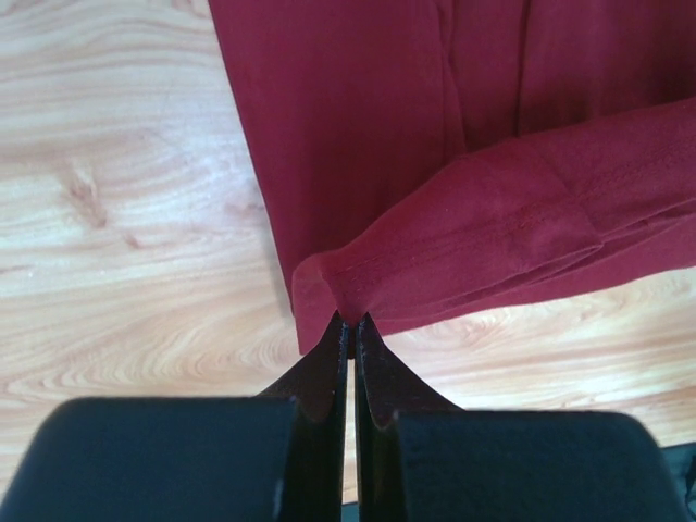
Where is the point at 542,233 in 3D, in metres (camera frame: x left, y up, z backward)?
(-0.068, 0.011, -0.154)

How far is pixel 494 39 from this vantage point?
8.34 inches

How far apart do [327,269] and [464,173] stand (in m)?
0.070

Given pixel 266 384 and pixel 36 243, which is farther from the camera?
pixel 266 384

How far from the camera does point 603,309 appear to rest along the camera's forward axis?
0.989 feet

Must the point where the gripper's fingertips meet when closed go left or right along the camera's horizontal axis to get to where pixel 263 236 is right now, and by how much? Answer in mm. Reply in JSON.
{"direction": "left", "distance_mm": 52}

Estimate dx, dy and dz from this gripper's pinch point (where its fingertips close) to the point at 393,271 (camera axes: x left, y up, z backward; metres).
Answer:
(-0.015, 0.018, -0.003)

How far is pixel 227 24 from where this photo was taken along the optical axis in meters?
0.196

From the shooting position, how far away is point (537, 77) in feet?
0.722

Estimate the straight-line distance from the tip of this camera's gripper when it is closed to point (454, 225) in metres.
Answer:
0.053

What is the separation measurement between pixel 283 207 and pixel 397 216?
9.2 cm

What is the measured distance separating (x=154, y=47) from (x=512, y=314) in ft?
0.866

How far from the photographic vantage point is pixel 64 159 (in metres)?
0.215

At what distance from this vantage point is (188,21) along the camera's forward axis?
196 millimetres

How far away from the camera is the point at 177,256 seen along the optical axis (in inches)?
9.66

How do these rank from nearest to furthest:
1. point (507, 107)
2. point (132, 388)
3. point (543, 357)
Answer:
1. point (507, 107)
2. point (132, 388)
3. point (543, 357)

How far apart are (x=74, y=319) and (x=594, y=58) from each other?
32.9cm

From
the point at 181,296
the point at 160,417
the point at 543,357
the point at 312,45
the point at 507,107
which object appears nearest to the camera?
the point at 160,417

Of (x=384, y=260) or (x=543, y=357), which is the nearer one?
(x=384, y=260)

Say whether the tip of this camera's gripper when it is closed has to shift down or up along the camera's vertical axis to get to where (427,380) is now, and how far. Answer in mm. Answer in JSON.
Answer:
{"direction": "down", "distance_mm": 64}

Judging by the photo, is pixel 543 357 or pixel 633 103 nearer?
pixel 633 103

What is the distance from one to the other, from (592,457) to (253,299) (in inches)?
9.71

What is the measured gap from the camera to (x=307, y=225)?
23.9 cm

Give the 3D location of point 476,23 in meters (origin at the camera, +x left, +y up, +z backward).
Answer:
(-0.060, 0.119, -0.207)

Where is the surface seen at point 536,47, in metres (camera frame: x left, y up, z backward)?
(-0.092, 0.110, -0.213)

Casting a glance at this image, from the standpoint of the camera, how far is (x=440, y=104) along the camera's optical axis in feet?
0.719

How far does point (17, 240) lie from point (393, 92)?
8.57 inches
